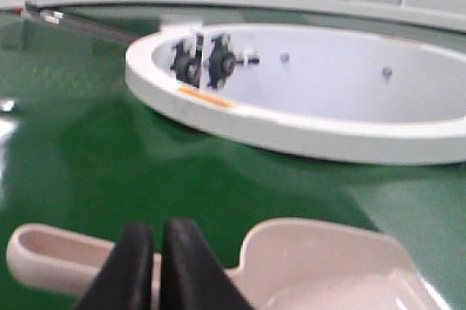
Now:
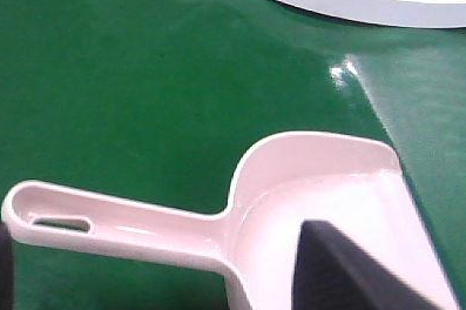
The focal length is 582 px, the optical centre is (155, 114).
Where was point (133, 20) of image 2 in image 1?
[130, 166]
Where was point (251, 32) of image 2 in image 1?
[244, 172]
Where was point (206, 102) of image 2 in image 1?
[207, 225]
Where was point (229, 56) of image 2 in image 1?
[225, 190]
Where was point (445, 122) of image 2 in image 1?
[449, 235]
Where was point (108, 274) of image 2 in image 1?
out of view
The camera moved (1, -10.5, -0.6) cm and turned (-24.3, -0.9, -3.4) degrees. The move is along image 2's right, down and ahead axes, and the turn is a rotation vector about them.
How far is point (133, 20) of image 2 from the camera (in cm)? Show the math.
Match in image 1: (130, 166)
Lens distortion: small
Corrected for the turn = (130, 166) rotated by (24.3, 0.9, 3.4) degrees = (143, -90)
Shift in y = -90 - 20 = -110 px
Pixels from centre = -90 - 114 = -204 px
Depth = (focal length * move down - pixels from centre * move ahead) / shift = (582 * (-10.5) - (-204) * (-0.6)) / (-110) = (-6111 - 122.4) / (-110) = -6233.4 / (-110) = 56.7 cm
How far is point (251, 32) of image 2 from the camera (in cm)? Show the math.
Match in image 1: (244, 172)
Lens distortion: small
Corrected for the turn = (244, 172) rotated by (24.3, 0.9, 3.4) degrees = (262, -76)
Shift in y = -76 - 32 = -108 px
Pixels from centre = -76 - 114 = -190 px
Depth = (focal length * move down - pixels from centre * move ahead) / shift = (582 * (-10.5) - (-190) * (-0.6)) / (-108) = (-6111 - 114) / (-108) = -6225 / (-108) = 57.6 cm
